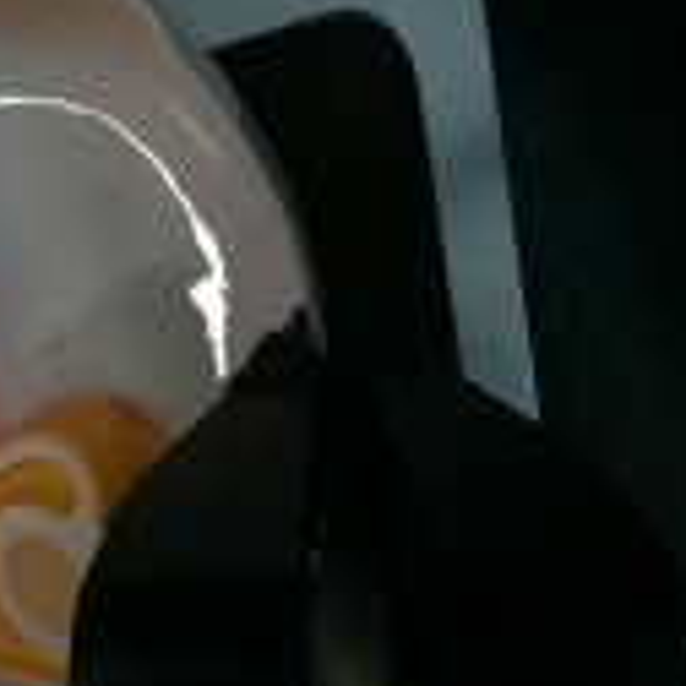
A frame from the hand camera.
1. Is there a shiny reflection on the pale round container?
Yes, a bright curved one.
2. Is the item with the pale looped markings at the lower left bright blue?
No, the item with the pale looped markings is orange.
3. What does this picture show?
Your dark gripper jaws are at the edge of a shiny pale round vessel, which has an orange item with whitish loops in it and a black handle-like piece beside it.
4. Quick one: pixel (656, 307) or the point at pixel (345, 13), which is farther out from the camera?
pixel (656, 307)
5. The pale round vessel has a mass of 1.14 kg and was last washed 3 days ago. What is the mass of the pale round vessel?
The pale round vessel has a mass of 1.14 kg.
